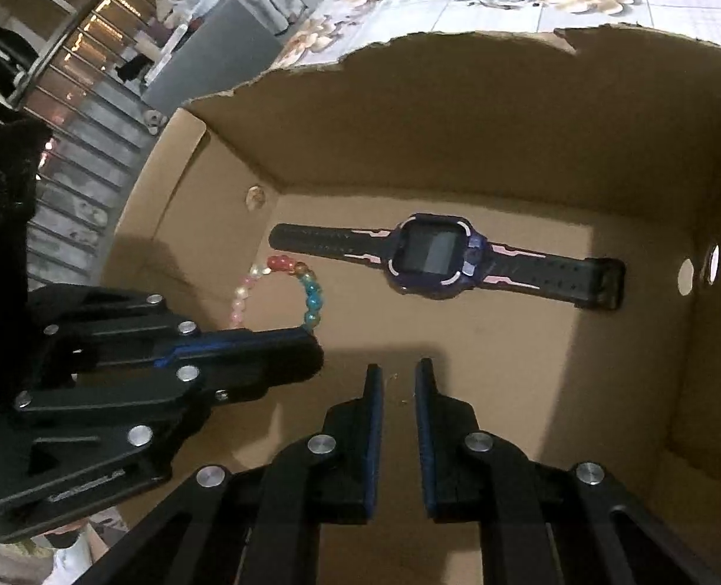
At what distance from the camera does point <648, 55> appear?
Point <648, 55> appears at a camera distance of 6 cm.
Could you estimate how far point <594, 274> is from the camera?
Point <594, 274> has a depth from the camera of 14 cm.
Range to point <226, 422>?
Looking through the camera, point <226, 422> is about 24 cm away.
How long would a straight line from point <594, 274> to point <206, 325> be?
As the crow flies, point <594, 274> to point <206, 325> is 25 cm.
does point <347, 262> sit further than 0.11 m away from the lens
yes
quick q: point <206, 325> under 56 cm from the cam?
yes
